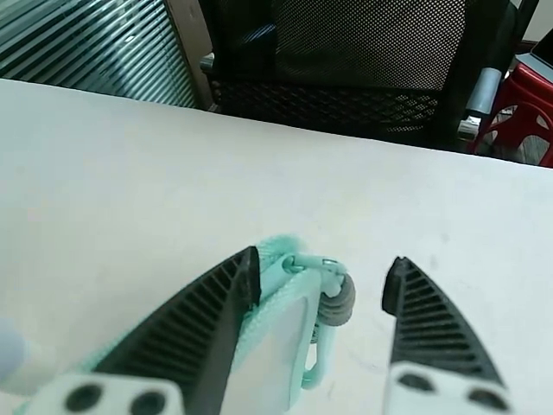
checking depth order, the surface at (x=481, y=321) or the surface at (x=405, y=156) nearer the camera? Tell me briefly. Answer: the surface at (x=481, y=321)
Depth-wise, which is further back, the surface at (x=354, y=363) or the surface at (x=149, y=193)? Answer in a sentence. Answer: The surface at (x=149, y=193) is farther.
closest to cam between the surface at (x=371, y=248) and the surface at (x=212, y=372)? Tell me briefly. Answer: Closer: the surface at (x=212, y=372)
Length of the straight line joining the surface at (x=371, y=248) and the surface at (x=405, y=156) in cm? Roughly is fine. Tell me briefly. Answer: Looks like 10 centimeters.
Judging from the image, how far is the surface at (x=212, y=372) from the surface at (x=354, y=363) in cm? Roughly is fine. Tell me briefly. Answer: Approximately 20 centimeters.
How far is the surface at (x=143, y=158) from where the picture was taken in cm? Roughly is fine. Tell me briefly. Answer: Roughly 38 centimeters.
